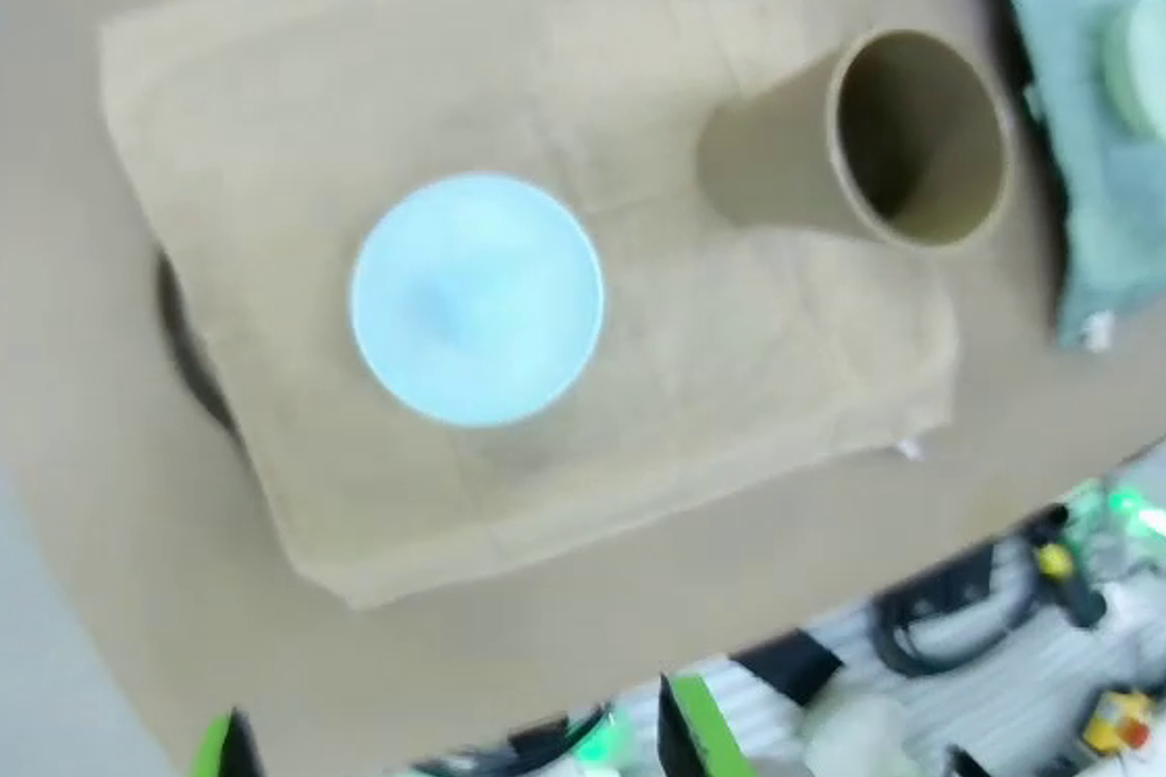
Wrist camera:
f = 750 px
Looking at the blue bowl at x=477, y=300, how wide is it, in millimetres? About 117 millimetres.
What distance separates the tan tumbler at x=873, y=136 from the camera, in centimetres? About 30 centimetres.
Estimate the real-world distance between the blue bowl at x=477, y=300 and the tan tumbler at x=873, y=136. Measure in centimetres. About 20 centimetres.
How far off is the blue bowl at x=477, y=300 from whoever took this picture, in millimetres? About 349 millimetres.
